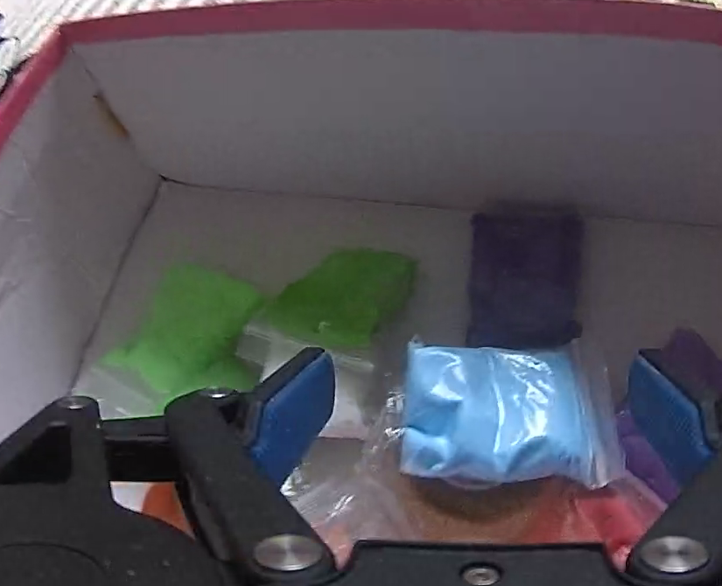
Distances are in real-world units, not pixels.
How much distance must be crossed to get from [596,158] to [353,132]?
0.09 m

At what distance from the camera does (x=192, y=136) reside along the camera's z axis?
0.858ft

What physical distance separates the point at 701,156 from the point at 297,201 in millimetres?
165

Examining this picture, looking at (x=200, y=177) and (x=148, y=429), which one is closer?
(x=148, y=429)

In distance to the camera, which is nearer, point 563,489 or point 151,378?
point 563,489

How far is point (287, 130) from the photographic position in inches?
9.39

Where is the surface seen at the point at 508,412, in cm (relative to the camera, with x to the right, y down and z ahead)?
(3.7, 3.1, 16.2)

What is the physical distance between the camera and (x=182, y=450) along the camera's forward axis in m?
0.08

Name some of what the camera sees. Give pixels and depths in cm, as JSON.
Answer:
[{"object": "open pink box", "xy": [445, 16], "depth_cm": 17.1}, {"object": "light-blue clay bag", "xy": [497, 414], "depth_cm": 16.2}, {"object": "purple clay bag", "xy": [523, 278], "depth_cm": 22.3}]

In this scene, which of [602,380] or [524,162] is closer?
[602,380]

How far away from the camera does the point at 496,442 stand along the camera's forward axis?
0.16 metres

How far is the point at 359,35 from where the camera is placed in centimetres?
18.6

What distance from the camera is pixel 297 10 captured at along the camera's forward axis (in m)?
0.19

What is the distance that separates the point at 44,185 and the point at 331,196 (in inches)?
4.76

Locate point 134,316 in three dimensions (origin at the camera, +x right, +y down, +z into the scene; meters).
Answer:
(-0.100, 0.012, 0.275)

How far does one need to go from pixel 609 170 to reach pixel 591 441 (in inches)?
3.78

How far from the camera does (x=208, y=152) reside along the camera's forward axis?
270 mm

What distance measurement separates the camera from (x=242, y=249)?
274mm
